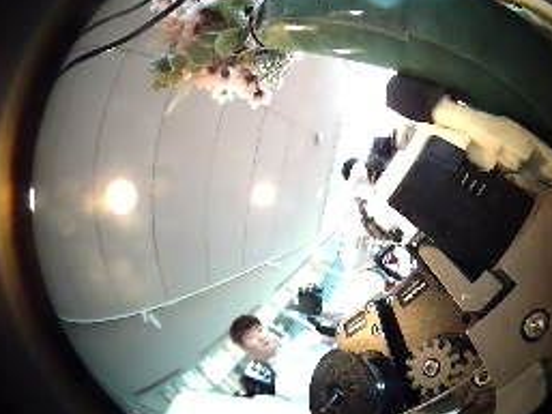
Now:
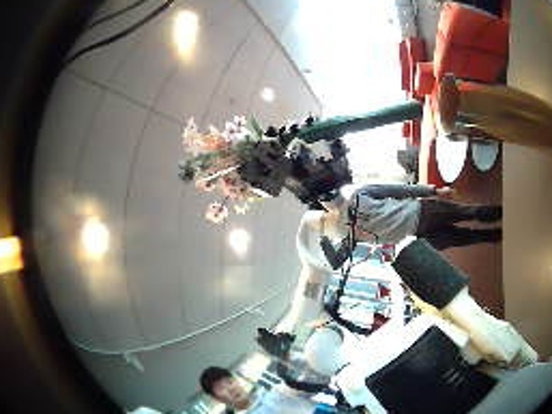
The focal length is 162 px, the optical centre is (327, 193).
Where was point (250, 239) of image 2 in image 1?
[275, 190]
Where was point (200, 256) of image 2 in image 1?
[229, 204]
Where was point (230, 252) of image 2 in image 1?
[257, 201]
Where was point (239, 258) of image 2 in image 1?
[264, 208]
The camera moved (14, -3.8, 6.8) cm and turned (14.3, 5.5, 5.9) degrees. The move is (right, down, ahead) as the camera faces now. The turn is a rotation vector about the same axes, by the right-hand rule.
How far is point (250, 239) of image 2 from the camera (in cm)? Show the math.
In image 1: (275, 190)
Lens distortion: too large to triangulate
Depth by eye ≈ 214.8 cm
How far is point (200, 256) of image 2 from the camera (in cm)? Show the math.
In image 1: (229, 204)
Lens distortion: too large to triangulate
Depth by eye ≈ 139.7 cm
